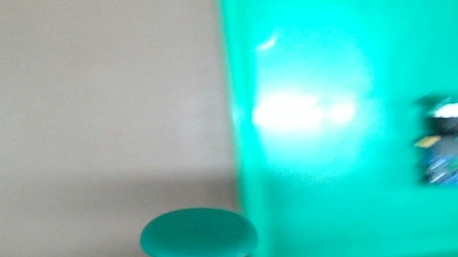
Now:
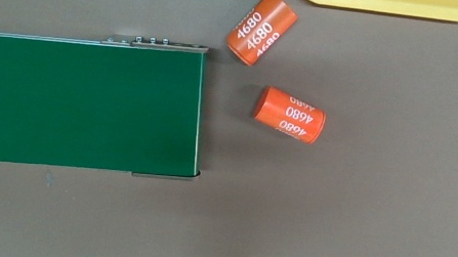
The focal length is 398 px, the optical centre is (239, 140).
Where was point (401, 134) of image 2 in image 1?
out of view
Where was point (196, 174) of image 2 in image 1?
out of view
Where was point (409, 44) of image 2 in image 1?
out of view
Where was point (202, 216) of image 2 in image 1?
out of view
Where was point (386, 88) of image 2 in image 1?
out of view
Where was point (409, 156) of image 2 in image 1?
out of view
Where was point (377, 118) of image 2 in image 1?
out of view
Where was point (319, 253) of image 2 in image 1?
out of view
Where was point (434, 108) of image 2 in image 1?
out of view
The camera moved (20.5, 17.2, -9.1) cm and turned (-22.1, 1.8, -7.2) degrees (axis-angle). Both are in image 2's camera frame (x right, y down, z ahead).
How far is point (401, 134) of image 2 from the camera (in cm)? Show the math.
Match in image 1: out of view, so can't triangulate
Depth ≈ 54.0 cm
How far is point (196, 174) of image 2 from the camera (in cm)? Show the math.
Match in image 1: out of view, so can't triangulate
Depth ≈ 48.7 cm
